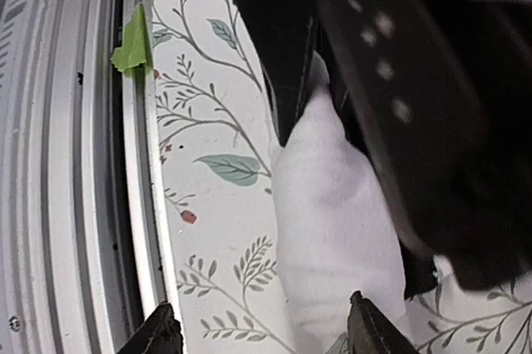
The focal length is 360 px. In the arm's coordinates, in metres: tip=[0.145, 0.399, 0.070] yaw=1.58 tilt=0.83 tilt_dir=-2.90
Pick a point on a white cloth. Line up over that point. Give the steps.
White cloth: at (338, 248)
Going straight down, the gripper lands at: (277, 310)
Error right in the picture ≈ 0.021 m
Error up in the picture ≈ 0.020 m
Picture right, in the arm's axes = (cos(yaw), sin(yaw)) = (cos(1.58), sin(1.58)) = (-0.009, 1.000)
Picture up, in the arm's axes = (-sin(yaw), cos(yaw)) = (-1.000, -0.009)
Move = error right × picture right + error up × picture up = 0.021 × (-0.009, 1.000) + 0.020 × (-1.000, -0.009) = (-0.020, 0.021) m
Goal = tip + move = (0.145, 0.399) + (-0.020, 0.021) = (0.125, 0.420) m
Distance to move = √((-0.020)² + 0.021²) = 0.029 m
Lined up to begin with (within 0.02 m)? 0.029 ≥ 0.02, so no
